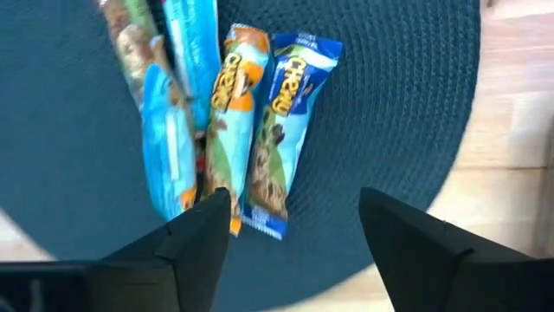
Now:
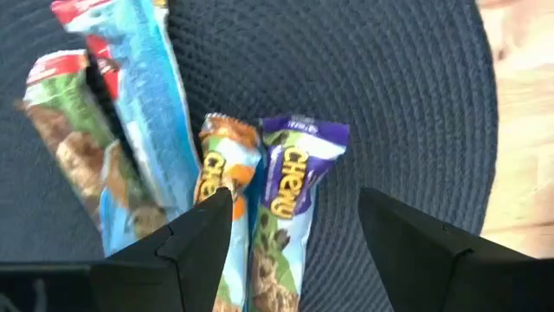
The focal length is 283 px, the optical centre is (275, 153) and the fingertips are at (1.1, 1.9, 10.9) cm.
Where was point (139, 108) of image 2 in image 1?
[181, 8]
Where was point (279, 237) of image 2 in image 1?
[275, 131]
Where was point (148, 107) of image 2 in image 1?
[188, 8]
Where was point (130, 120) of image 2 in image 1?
[173, 18]
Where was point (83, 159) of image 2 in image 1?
[135, 47]
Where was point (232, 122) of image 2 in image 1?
[251, 30]
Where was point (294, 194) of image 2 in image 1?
[292, 94]
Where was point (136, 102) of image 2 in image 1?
[179, 3]
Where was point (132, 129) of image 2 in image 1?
[173, 26]
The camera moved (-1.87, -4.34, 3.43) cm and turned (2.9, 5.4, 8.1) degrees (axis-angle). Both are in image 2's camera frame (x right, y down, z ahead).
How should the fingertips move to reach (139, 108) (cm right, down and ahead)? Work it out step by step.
Same point in image 1: (181, 8)
Lens distortion: small
Without the rotation = (181, 8) rotated by (-2.9, -5.4, -8.1) degrees = (134, 37)
Parallax in y = 37 − 108 = -71 px
Pixels from centre = 37 − 153 = -116 px
Depth = (focal length × move down − pixels from centre × move ahead) ÷ parallax = (283 × (-4.34) − (-116) × 3.43) ÷ (-71) = (-1228.22 − (-397.88)) ÷ (-71) = -830.34 ÷ (-71) = 11.7 cm
Right of the camera = (x − centre x) × depth ÷ focal length = (139 − 275) × 11.7 ÷ 283 = -5.6 cm
Down from the camera = (y − centre y) × depth ÷ focal length = (108 − 153) × 11.7 ÷ 283 = -1.9 cm
From the fingertips = (right, down, depth) − fingertips = (-5.6, -1.9, 11.7) − (1.1, 1.9, 10.9) = (-6.7, -3.8, 0.8) cm
Between the fingers? no
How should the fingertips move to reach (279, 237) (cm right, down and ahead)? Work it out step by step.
Same point in image 1: (275, 131)
Lens distortion: small
Without the rotation = (275, 131) rotated by (-2.9, -5.4, -8.1) degrees = (246, 147)
Parallax in y = 147 − 237 = -90 px
Pixels from centre = 147 − 153 = -6 px
Depth = (focal length × move down − pixels from centre × move ahead) ÷ parallax = (283 × (-4.34) − (-6) × 3.43) ÷ (-90) = (-1228.22 − (-20.58)) ÷ (-90) = -1207.64 ÷ (-90) = 13.4 cm
Right of the camera = (x − centre x) × depth ÷ focal length = (279 − 275) × 13.4 ÷ 283 = 0.2 cm
Down from the camera = (y − centre y) × depth ÷ focal length = (237 − 153) × 13.4 ÷ 283 = 4.0 cm
From the fingertips = (right, down, depth) − fingertips = (0.2, 4.0, 13.4) − (1.1, 1.9, 10.9) = (-0.9, 2.1, 2.5) cm
Between the fingers? no
